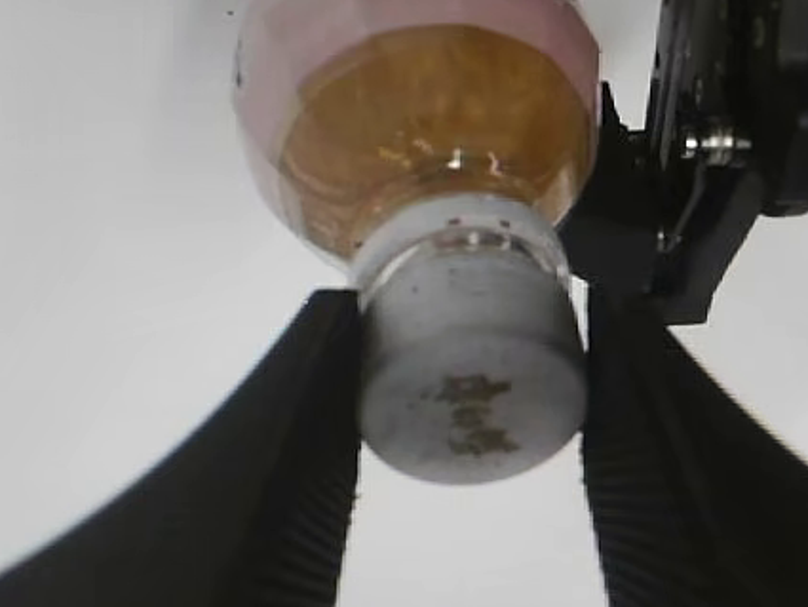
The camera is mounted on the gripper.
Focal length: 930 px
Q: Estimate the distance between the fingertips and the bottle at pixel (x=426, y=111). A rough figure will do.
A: 36 mm
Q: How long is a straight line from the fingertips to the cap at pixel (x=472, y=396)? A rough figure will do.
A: 14 mm
